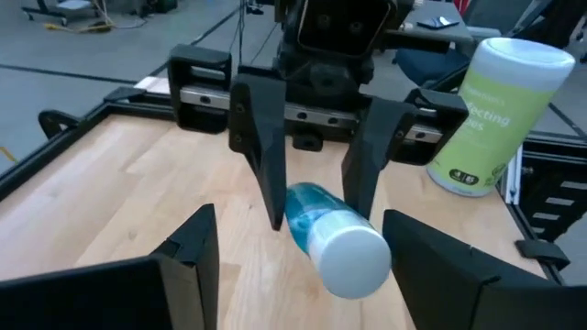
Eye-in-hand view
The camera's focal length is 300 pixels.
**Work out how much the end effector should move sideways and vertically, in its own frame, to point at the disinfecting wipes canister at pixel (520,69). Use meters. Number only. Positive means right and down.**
(0.258, -0.046)

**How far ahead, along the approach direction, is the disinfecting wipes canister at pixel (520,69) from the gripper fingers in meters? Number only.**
0.276

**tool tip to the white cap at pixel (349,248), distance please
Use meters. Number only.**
0.022

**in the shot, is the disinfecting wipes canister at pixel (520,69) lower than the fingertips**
no

